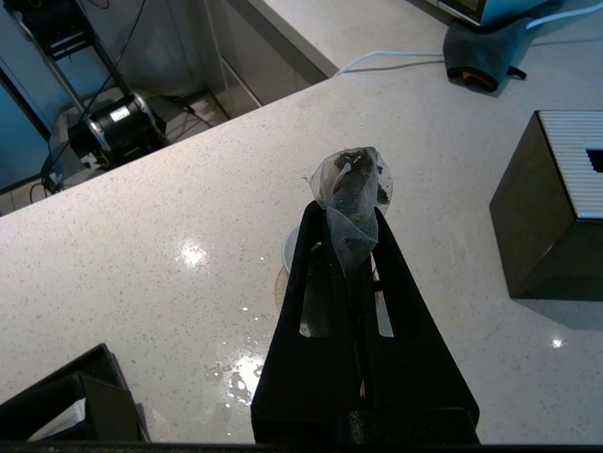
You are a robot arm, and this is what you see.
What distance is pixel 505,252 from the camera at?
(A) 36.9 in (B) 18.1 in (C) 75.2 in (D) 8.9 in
B
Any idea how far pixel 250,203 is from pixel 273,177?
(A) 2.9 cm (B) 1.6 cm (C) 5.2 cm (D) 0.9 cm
C
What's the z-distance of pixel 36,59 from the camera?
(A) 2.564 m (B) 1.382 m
B
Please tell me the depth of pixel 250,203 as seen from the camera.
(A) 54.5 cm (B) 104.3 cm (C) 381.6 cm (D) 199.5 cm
A
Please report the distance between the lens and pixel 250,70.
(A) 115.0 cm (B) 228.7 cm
A
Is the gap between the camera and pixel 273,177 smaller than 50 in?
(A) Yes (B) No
A
